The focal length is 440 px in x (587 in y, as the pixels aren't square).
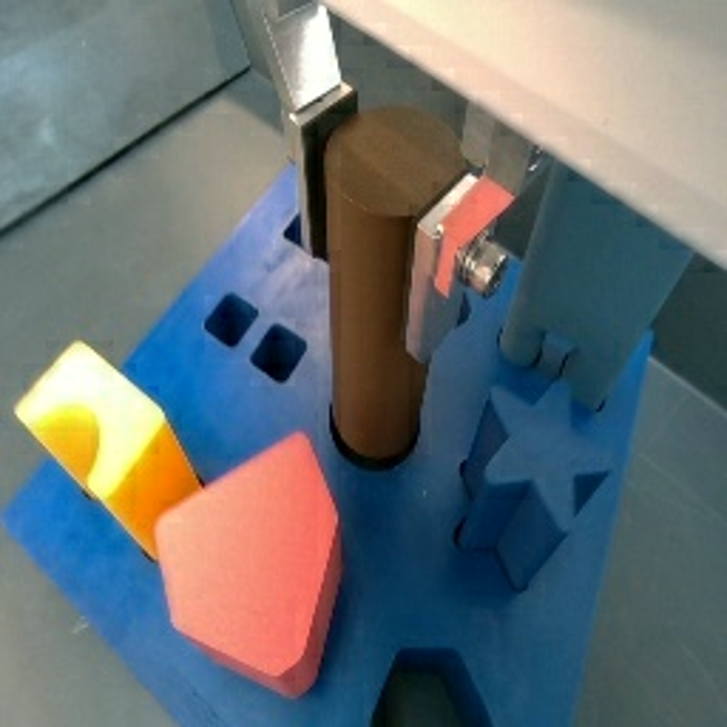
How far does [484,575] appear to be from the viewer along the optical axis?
178mm

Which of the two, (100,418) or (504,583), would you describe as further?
(504,583)

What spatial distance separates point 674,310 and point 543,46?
0.254 m

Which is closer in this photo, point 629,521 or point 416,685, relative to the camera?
point 416,685

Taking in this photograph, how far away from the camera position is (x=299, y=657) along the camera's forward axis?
0.121 meters

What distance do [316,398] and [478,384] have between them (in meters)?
0.079

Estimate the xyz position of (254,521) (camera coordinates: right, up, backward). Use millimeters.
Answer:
(-31, -37, -137)

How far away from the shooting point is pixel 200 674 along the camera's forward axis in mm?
164

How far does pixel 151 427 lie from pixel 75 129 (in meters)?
0.315

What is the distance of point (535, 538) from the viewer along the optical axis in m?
0.150

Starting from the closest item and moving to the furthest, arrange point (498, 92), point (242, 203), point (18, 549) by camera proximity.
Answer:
point (498, 92) < point (18, 549) < point (242, 203)

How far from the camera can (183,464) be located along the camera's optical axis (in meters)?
0.173

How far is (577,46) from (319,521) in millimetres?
111

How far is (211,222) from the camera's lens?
1.132ft

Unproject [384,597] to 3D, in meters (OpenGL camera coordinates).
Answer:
(0.012, -0.070, -0.175)

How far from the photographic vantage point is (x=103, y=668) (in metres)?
0.210

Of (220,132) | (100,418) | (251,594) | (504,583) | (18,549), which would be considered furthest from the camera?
(220,132)

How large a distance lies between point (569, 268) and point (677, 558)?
144 millimetres

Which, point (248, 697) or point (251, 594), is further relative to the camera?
point (248, 697)

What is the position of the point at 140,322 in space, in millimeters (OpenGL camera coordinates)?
(-147, 21, -302)

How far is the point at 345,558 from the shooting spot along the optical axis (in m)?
0.182

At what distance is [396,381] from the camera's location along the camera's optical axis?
16.2cm

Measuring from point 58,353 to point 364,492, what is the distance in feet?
0.750
